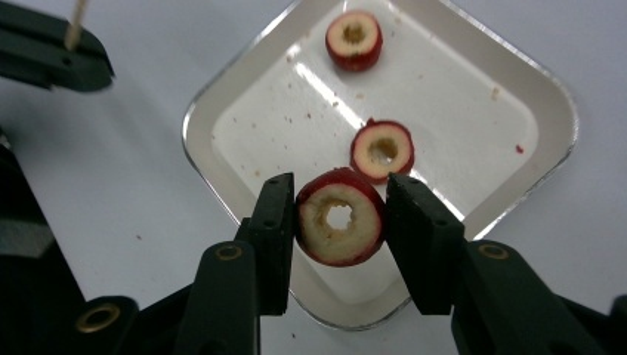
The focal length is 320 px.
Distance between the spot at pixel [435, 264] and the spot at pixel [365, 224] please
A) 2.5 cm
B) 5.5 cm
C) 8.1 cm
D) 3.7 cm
A)
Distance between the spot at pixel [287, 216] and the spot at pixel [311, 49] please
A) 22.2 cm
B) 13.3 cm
B)
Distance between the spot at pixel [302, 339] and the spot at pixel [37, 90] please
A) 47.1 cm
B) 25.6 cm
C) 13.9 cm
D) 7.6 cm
B)
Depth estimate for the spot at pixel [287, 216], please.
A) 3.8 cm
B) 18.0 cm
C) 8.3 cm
C)
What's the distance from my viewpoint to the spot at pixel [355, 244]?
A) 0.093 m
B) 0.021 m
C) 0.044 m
A)
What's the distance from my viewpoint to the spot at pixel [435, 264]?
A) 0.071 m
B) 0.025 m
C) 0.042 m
A)
